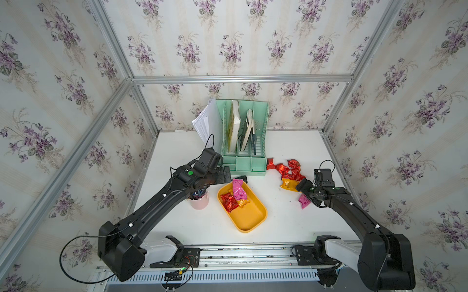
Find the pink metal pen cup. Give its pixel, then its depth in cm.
(199, 203), 88.3 cm
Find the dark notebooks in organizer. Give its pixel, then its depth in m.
(248, 129), 0.978 m
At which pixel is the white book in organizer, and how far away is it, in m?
(235, 119), 0.909 m
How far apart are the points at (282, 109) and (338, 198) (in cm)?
71.4
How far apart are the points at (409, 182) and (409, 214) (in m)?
0.125
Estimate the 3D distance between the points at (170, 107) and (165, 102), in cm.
4.0
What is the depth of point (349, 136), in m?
1.051
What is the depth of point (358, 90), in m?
0.973
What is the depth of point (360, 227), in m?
0.480
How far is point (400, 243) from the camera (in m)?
0.411
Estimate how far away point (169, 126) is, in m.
1.240
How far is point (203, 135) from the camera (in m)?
0.921
